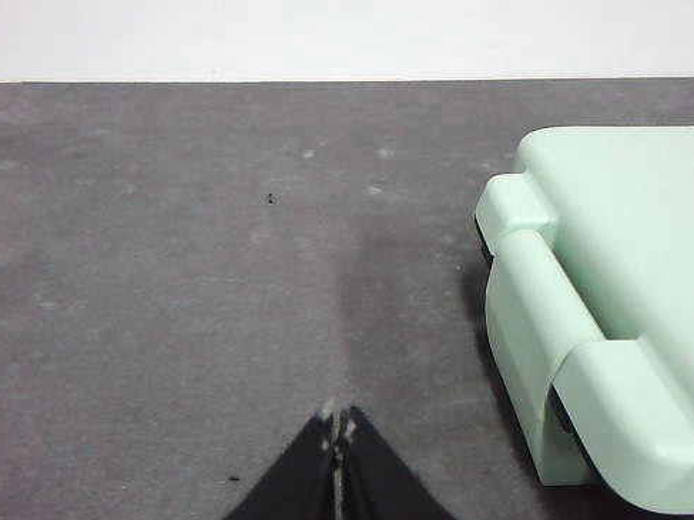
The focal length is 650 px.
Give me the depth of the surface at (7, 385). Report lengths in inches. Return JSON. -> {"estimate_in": 11.7}
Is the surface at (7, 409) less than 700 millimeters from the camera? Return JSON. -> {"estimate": true}
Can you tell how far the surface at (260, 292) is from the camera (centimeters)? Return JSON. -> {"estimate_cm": 36.2}
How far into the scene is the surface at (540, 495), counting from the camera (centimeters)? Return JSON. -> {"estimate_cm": 25.1}
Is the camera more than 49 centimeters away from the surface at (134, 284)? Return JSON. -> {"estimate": false}
